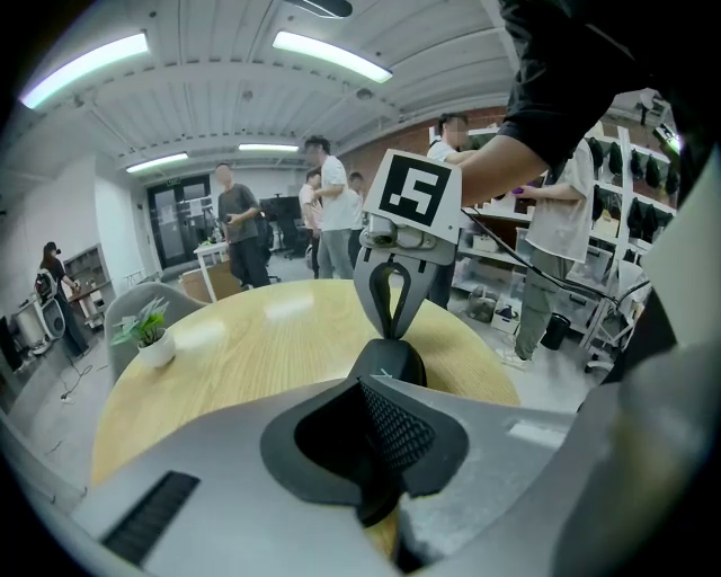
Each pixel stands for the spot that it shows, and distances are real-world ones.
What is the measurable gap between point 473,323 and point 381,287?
1834 millimetres

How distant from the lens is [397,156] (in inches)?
4.96

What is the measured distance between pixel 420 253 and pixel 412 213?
45 mm

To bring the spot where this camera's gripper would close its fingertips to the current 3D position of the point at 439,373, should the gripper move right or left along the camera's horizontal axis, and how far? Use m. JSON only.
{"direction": "right", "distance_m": 0.091}

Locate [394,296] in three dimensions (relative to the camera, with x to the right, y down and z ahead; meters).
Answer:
(0.080, 0.014, 0.380)

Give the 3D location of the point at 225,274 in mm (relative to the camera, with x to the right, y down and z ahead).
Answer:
(-1837, -227, 2006)

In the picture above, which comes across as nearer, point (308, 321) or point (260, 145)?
point (308, 321)

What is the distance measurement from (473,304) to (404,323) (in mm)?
1868

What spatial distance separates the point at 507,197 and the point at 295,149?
4229mm

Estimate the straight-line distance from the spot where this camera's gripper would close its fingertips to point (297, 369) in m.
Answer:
0.132

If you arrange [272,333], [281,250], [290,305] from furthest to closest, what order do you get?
[281,250]
[290,305]
[272,333]

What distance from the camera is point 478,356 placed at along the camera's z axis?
202 millimetres

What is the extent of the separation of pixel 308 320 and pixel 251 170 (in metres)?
6.144

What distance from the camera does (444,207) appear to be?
127 millimetres

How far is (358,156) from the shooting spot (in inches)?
139.10

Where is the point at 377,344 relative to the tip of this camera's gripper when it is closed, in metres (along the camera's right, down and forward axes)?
(0.012, 0.004, 0.068)

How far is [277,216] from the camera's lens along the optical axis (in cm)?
481.3

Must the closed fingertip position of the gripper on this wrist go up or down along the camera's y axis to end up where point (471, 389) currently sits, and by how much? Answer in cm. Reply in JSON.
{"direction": "down", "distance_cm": 6.0}

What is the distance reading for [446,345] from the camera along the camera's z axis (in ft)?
0.753

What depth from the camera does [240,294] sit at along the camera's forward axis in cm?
40.6

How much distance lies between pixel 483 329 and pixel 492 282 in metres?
0.941

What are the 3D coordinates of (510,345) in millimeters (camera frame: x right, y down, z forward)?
(1399, 505, 1235)

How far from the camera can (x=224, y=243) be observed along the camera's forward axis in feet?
6.117

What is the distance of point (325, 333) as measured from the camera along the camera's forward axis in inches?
10.47

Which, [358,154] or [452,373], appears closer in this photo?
[452,373]

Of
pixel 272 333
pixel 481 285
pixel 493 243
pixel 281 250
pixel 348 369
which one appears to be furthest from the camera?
pixel 281 250
